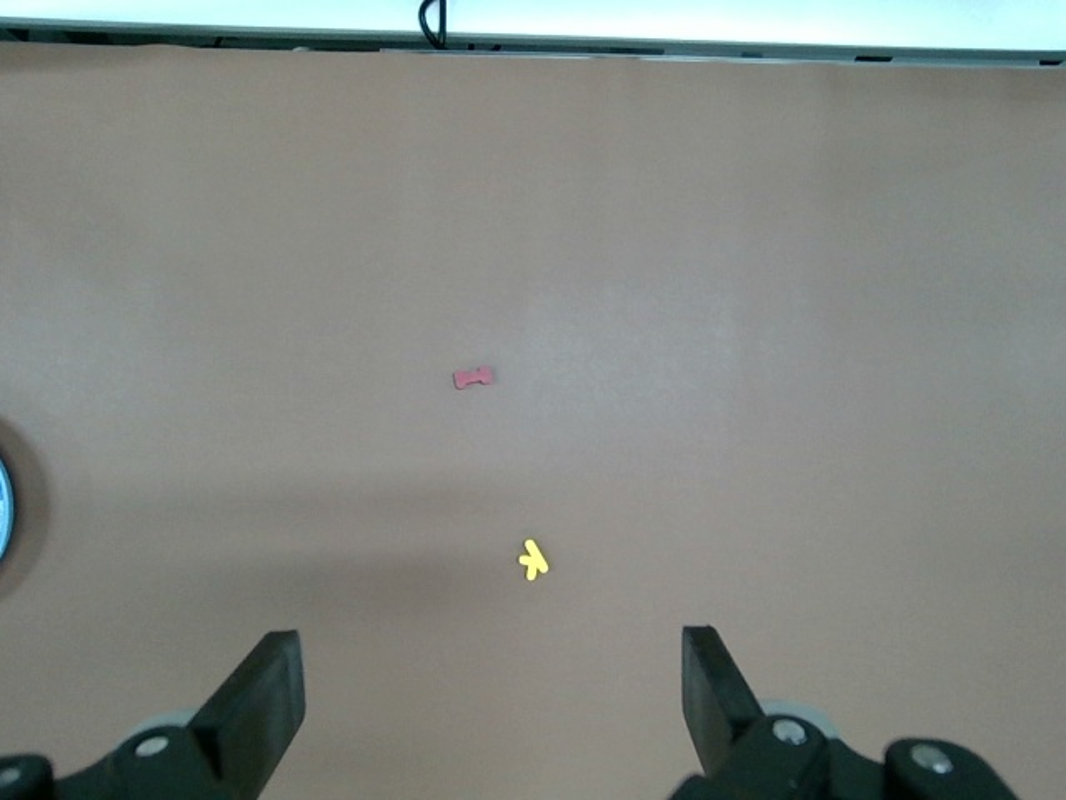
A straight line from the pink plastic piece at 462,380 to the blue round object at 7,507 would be 16.3 inches long.
